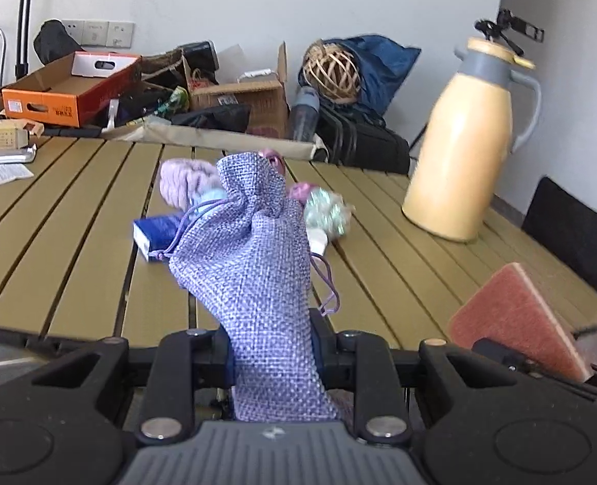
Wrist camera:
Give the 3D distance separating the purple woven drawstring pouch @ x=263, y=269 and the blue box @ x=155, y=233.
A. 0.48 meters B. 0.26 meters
B
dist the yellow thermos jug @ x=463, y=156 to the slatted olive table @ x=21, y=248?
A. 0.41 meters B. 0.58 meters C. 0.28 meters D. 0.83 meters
B
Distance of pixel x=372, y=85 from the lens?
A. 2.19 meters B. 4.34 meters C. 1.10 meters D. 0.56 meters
C
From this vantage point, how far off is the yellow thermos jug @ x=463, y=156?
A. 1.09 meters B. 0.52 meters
B
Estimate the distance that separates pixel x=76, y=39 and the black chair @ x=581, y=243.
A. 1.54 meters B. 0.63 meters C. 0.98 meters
A
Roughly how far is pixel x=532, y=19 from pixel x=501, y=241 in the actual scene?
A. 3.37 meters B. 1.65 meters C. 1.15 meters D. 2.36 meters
D
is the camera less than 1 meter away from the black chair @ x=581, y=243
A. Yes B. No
A
